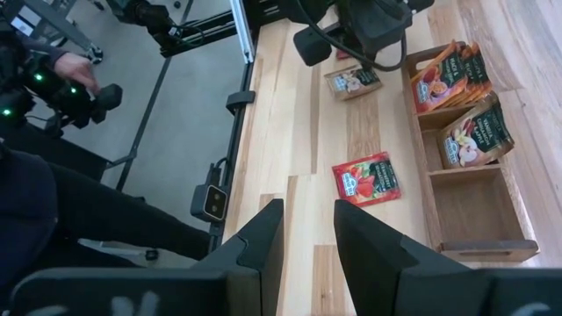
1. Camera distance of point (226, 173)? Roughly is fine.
0.47 metres
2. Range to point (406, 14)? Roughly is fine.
0.32 metres
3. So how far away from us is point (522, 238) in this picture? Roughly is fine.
0.24 metres
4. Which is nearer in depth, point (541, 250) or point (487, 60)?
Point (541, 250)
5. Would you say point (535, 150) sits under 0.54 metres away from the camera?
Yes
